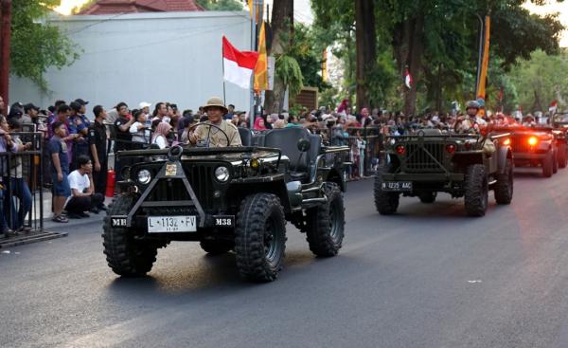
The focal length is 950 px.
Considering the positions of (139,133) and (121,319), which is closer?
(121,319)

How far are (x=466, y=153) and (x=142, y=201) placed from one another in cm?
795

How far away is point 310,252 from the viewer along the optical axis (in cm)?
1170

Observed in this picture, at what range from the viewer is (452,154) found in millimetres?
15852

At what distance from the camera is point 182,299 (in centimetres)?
850

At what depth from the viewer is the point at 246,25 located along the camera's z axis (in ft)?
111

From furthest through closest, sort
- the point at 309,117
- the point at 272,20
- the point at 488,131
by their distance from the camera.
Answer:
1. the point at 272,20
2. the point at 309,117
3. the point at 488,131

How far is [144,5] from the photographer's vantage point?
49.6 metres

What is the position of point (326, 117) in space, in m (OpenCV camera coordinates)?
(1.07, -1.44, 24.08)

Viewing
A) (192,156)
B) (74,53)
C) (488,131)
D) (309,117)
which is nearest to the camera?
(192,156)

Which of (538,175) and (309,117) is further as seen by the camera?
(538,175)

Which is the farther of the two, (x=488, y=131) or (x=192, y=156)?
(x=488, y=131)

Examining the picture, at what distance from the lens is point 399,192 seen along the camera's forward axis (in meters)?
16.0

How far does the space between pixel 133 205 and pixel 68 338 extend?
256 cm

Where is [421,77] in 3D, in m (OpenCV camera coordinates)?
(6.78, -4.76, 46.75)

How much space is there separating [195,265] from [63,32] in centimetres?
3008

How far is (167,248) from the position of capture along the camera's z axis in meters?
12.0

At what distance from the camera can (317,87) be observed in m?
42.7

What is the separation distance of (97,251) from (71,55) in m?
28.2

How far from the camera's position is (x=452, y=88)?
45.9 metres

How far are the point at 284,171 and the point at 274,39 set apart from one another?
53.0ft

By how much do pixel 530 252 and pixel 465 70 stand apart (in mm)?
33579

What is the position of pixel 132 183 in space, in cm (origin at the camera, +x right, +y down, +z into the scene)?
(-151, 9, 944)
